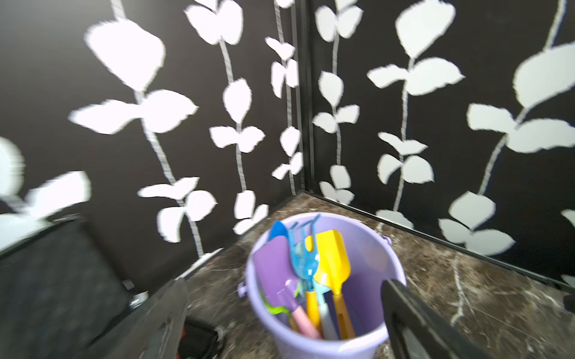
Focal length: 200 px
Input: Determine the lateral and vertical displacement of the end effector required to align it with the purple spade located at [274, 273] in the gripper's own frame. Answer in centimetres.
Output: left by 1.3, down by 18.1
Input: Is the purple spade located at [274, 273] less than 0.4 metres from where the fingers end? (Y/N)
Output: Y
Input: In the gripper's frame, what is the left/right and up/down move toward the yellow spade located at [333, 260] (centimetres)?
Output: right by 9.1, down by 20.3
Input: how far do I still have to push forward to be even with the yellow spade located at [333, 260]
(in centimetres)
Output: 19.2
